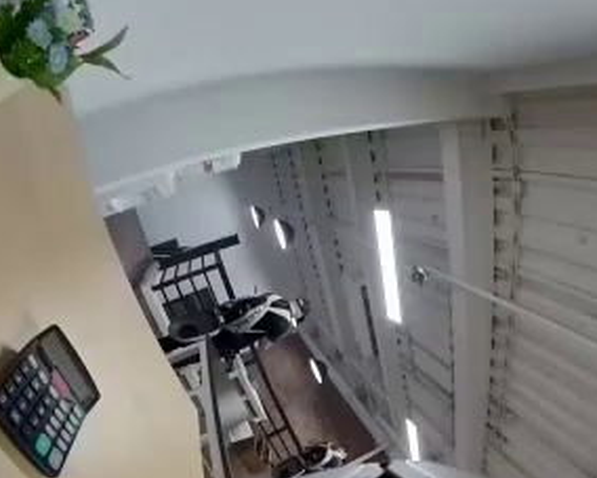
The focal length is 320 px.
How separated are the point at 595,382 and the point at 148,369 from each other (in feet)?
9.11

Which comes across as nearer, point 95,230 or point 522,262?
point 95,230

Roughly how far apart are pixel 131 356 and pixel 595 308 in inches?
99.78

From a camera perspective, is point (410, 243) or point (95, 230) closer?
point (95, 230)

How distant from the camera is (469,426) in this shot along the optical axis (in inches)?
113.08

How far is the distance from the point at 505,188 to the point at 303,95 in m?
1.69

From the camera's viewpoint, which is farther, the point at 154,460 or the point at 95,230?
the point at 95,230

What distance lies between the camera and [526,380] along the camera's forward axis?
7.255 feet

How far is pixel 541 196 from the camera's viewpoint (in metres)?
1.84

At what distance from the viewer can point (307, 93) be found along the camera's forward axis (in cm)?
145.1

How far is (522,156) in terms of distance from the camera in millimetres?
1931

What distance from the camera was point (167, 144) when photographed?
133.5cm

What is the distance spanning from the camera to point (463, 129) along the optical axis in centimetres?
206.0

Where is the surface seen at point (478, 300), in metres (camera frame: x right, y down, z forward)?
(1.573, 0.503, 2.463)

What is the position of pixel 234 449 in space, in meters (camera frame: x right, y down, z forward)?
(-0.325, 0.897, 1.222)

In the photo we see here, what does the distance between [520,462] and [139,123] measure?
428.4 centimetres

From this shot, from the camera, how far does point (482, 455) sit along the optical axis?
3011mm

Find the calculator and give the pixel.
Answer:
(43, 401)
